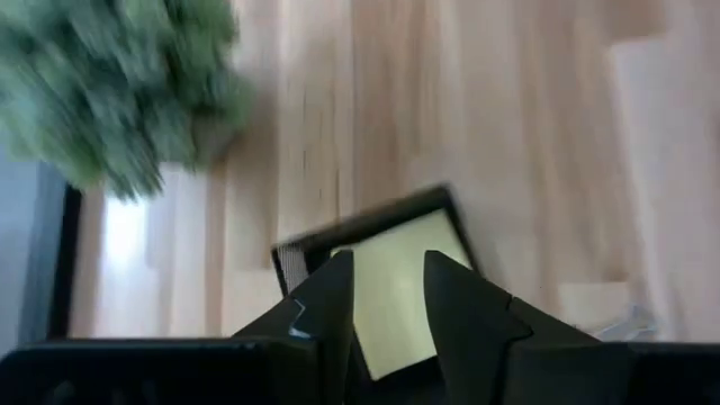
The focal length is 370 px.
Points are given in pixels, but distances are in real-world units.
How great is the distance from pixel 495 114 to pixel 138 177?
0.702 ft

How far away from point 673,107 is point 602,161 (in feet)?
0.16

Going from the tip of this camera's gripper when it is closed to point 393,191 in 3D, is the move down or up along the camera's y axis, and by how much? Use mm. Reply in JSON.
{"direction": "up", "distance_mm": 28}

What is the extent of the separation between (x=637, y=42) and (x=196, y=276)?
323 mm

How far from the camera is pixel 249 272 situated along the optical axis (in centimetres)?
25.3

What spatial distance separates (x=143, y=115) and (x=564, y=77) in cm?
23.5

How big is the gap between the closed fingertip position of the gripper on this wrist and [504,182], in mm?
138

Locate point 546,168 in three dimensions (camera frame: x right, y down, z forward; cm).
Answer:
(10.9, -2.2, 21.5)

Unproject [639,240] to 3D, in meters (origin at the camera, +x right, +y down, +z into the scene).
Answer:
(0.151, 0.019, 0.197)

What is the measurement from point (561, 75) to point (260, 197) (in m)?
0.21

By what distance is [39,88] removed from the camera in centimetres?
15.8

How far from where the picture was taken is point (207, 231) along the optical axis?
0.878 ft

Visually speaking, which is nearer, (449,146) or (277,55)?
(449,146)

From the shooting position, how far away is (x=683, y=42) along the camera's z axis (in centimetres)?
20.7

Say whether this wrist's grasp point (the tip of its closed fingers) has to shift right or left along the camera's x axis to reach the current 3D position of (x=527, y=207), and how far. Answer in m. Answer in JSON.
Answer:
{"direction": "right", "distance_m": 0.087}

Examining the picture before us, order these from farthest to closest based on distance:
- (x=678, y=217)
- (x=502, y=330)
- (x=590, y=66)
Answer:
(x=590, y=66) → (x=678, y=217) → (x=502, y=330)

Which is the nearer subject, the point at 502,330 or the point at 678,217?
the point at 502,330

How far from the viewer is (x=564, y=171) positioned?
0.697ft

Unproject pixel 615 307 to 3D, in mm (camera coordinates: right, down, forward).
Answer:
(137, 55, 195)

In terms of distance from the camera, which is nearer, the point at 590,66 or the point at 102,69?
the point at 102,69

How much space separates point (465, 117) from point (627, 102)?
9.1 cm

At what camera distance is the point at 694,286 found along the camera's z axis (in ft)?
0.61

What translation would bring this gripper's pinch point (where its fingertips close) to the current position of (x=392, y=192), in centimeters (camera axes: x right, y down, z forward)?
(0.9, -2.7, 12.7)

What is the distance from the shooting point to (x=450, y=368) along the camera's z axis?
3.28 inches

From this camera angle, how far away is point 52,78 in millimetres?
157

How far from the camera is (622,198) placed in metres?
0.20

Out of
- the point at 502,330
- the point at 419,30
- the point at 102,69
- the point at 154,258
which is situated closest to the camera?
the point at 502,330
